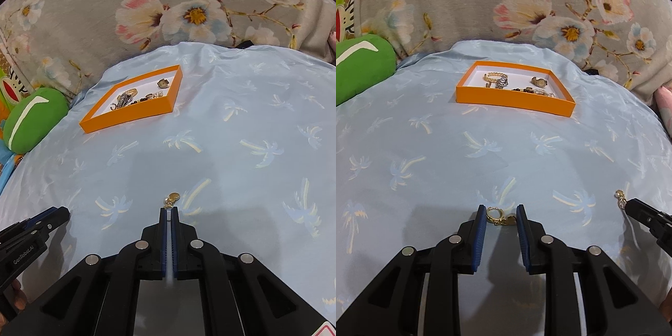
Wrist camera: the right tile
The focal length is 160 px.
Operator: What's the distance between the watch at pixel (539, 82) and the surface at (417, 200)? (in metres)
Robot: 0.347m.
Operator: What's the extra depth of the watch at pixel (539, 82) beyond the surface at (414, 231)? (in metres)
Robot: 0.222m.
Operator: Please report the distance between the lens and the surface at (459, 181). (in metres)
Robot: 0.146m.
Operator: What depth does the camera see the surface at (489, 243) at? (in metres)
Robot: 0.112m.
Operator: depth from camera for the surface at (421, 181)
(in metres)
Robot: 0.139m.
